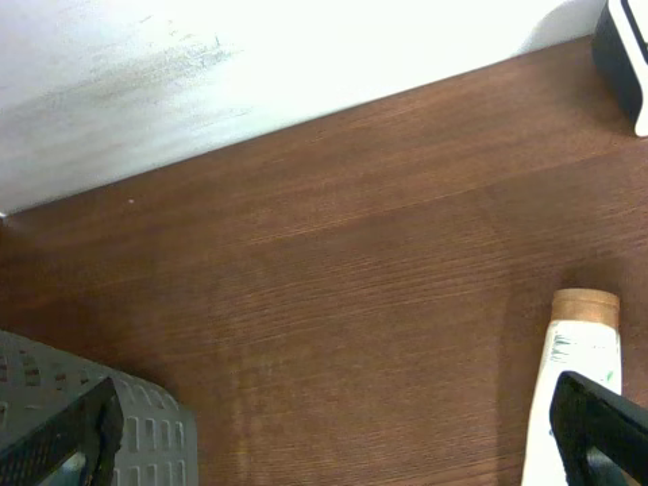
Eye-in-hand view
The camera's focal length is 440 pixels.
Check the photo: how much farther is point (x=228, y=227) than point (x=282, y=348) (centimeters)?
It's 7.4 cm farther away.
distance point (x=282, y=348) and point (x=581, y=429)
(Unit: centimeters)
Straight line: 37.5 cm.
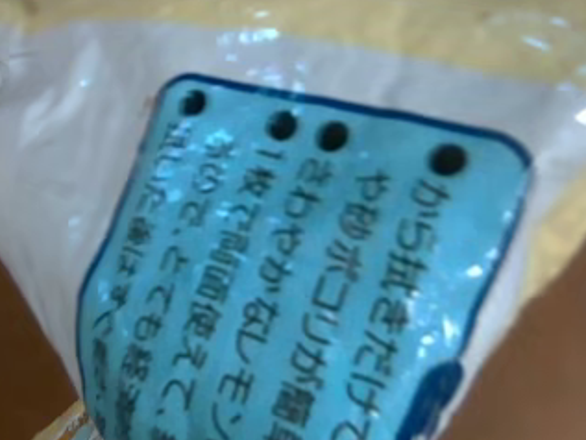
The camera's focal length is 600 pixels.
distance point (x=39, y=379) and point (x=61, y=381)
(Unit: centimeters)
Straight line: 1.6 cm.
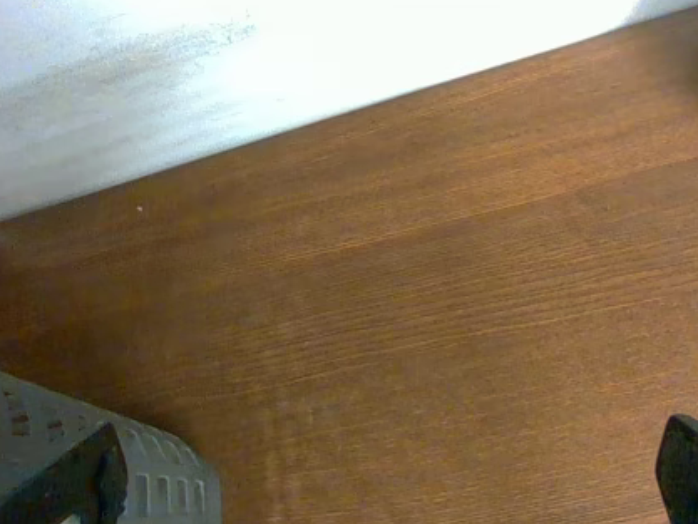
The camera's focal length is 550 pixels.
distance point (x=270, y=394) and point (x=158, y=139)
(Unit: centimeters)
Straight line: 28.3 cm.
